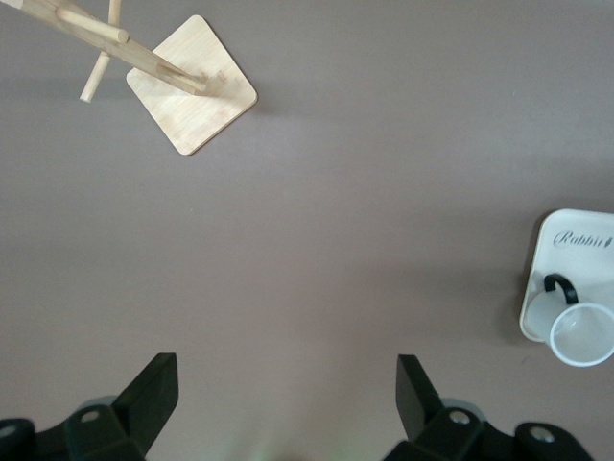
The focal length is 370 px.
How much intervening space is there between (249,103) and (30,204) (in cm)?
43.8

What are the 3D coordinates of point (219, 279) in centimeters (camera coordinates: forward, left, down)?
(65.3, 15.9, 8.0)

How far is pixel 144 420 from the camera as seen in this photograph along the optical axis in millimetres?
122

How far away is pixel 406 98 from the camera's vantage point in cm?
57.6

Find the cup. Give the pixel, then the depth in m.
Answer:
(579, 334), 0.584 m

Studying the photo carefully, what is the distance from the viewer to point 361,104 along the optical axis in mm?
583

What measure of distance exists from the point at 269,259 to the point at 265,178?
138mm

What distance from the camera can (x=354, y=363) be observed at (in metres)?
0.658

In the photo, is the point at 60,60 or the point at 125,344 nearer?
the point at 60,60

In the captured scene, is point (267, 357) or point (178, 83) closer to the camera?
point (178, 83)

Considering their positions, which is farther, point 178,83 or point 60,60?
point 60,60

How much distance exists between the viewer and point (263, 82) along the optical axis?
0.590 metres

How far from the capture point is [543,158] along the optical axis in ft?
1.883

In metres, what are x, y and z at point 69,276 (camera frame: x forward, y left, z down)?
(0.676, 0.441, 0.076)

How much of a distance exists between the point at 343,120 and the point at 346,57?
0.312 feet

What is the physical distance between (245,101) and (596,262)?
61.9 cm

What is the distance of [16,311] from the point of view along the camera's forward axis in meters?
0.697

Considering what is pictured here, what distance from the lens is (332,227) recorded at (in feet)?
2.035
